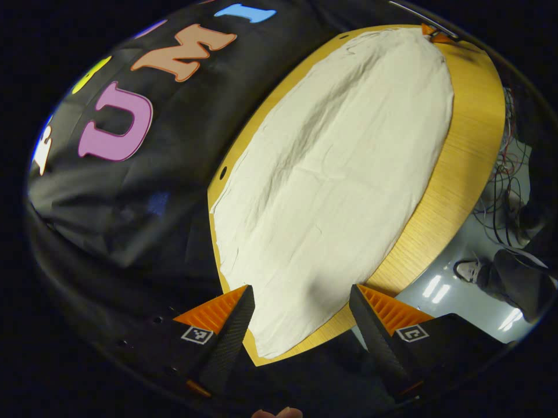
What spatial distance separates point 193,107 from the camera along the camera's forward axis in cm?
51.1

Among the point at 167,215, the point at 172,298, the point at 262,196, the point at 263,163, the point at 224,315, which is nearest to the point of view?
the point at 224,315

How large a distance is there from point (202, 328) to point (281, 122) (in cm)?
41.0

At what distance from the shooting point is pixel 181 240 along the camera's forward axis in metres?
0.694

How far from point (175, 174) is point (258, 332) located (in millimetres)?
627

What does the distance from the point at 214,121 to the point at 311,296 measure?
0.679 metres

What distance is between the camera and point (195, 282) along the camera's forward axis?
71.0 cm

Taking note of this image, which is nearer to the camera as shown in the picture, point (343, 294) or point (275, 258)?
point (343, 294)

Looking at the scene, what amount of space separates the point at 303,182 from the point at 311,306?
0.169m

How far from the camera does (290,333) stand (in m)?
0.171

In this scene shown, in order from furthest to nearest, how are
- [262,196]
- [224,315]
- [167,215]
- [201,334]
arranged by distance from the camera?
[167,215] → [262,196] → [224,315] → [201,334]

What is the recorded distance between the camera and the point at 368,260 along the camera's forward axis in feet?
0.456

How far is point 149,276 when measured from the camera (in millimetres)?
612

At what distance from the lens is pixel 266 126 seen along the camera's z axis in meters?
0.415

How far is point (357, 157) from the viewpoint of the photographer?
7.06 inches

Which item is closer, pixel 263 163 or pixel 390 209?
pixel 390 209

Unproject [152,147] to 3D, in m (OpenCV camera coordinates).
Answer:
(-0.443, -0.240, 0.500)

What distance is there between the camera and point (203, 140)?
0.603 m

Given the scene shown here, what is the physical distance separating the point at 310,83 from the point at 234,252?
17.89 inches

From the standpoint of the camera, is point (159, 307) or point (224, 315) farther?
point (159, 307)

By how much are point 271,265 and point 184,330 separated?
0.175 meters

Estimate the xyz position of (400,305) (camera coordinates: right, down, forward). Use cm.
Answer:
(7.4, 6.9, 8.3)

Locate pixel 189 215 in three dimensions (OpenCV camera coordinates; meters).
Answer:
(-0.363, 0.028, 0.694)
